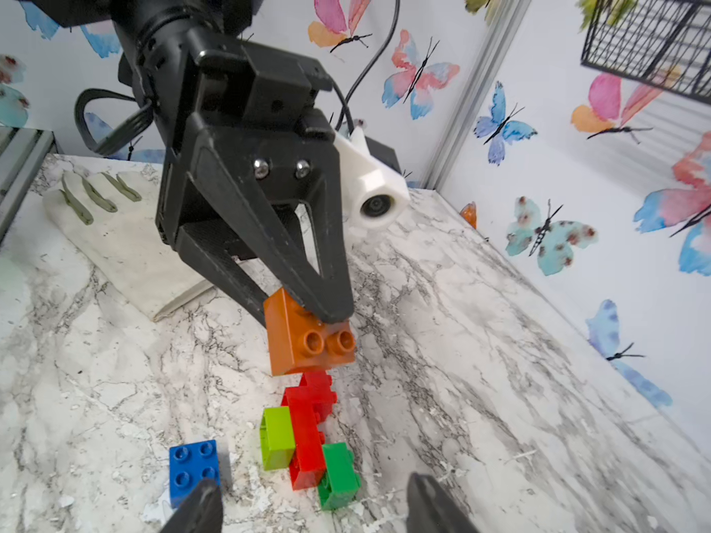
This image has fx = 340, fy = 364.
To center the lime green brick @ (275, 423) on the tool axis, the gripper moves 2.4 centimetres left and 9.8 centimetres down.
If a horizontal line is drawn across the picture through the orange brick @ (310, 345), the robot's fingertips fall below it.
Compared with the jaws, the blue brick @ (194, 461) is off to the left.
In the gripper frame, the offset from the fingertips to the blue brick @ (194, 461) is 7.8 centimetres left, 10.6 centimetres down and 10.0 centimetres forward.
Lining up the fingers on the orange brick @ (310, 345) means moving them 0.0 centimetres right and 1.7 centimetres up.
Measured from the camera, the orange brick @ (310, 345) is 12.9 centimetres away.
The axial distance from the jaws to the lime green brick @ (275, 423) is 12.6 centimetres.
